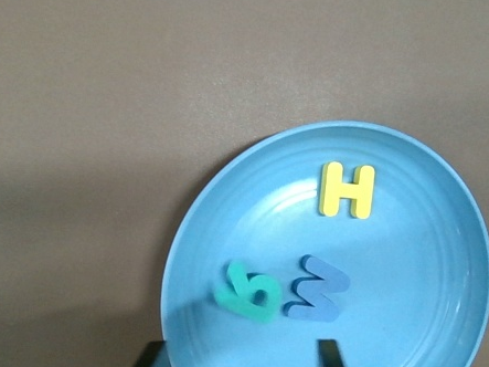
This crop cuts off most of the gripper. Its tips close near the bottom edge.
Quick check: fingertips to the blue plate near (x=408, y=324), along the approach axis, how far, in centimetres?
Around 10.5 cm.
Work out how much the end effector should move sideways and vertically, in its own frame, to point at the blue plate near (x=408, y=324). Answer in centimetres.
Right by 10.0 cm; down by 3.1 cm.
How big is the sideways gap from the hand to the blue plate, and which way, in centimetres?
Right by 10.0 cm.
